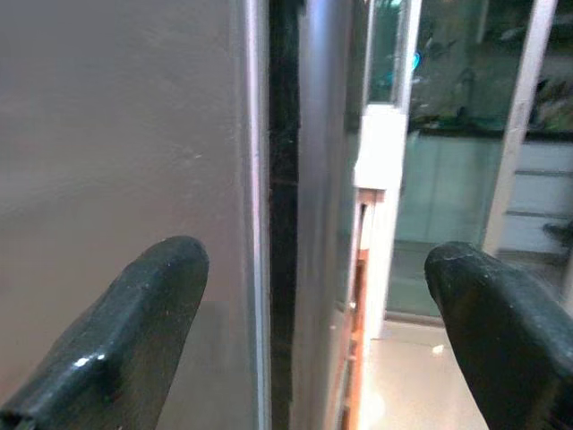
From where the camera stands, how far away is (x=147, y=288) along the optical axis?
6.8 cm

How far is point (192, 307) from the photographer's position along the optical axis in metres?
0.094

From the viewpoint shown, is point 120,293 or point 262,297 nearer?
point 120,293

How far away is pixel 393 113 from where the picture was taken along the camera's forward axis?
1.074 m

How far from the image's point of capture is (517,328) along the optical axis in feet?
0.213

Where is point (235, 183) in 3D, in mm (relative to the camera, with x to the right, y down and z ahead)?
(-22, -13, 148)

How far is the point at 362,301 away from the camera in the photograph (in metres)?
0.788

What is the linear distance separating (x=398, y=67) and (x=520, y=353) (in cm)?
114.8

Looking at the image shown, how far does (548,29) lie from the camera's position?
1057 mm

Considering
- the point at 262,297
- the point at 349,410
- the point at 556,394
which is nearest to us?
the point at 556,394

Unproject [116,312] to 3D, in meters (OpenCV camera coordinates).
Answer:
(-0.030, 0.016, 0.062)

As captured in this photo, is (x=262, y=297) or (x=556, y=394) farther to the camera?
(x=262, y=297)

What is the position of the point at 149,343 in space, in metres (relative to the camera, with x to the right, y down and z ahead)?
(-0.026, 0.024, 0.067)

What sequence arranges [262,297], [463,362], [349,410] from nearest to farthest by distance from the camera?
1. [463,362]
2. [262,297]
3. [349,410]

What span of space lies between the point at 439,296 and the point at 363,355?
832mm

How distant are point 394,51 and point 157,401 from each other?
1174 millimetres

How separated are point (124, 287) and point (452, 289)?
0.072 meters

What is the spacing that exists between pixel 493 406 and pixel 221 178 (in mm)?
115

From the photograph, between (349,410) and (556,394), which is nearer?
(556,394)

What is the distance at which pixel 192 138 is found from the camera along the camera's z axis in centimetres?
14.3

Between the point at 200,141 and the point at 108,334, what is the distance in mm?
97

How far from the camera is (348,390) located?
2.848 feet

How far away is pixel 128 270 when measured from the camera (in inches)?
3.16
